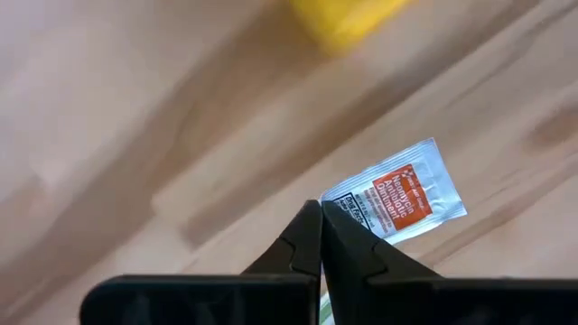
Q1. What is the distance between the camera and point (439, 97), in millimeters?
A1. 166

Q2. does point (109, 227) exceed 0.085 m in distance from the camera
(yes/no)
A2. yes

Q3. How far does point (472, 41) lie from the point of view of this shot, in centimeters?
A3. 15.9

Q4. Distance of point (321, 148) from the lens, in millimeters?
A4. 174

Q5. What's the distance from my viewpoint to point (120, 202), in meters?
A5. 0.186

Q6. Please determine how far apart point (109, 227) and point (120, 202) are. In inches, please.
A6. 0.8

